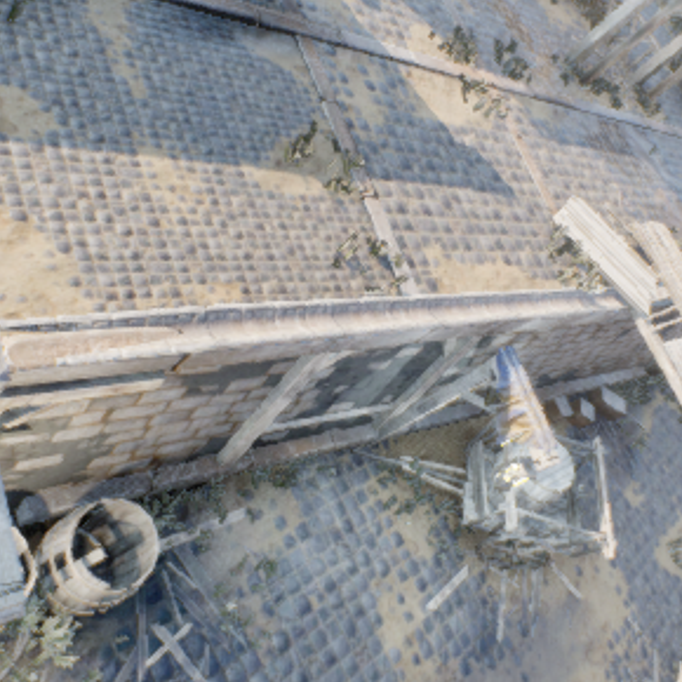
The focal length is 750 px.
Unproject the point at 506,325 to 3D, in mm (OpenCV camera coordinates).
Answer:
(2157, -214, 9697)

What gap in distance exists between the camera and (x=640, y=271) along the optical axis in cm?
1213

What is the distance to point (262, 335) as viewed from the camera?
272 inches

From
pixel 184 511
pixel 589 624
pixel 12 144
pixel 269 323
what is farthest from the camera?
pixel 589 624

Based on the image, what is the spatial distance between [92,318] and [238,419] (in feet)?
10.5

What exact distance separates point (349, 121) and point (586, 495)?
8.64 meters

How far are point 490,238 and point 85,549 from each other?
6343mm

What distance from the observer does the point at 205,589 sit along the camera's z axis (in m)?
9.12

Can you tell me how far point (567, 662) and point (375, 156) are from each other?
862cm

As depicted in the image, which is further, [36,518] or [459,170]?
[459,170]

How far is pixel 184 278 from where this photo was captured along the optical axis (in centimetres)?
678

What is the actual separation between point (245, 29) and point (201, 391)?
4490 mm

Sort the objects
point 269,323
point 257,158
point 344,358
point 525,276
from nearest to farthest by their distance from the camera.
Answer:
point 269,323, point 257,158, point 344,358, point 525,276

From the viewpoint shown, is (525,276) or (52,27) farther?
(525,276)

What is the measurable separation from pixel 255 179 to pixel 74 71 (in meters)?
2.01

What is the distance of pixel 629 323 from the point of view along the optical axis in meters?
13.6

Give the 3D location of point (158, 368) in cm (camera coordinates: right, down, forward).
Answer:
(-155, 22, 649)

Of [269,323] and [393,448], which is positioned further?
[393,448]

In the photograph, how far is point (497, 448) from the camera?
12247 mm

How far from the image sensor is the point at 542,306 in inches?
401

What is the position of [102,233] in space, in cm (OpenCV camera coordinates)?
(-204, -93, 646)

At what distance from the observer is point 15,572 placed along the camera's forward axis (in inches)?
204

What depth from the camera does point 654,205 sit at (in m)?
14.5
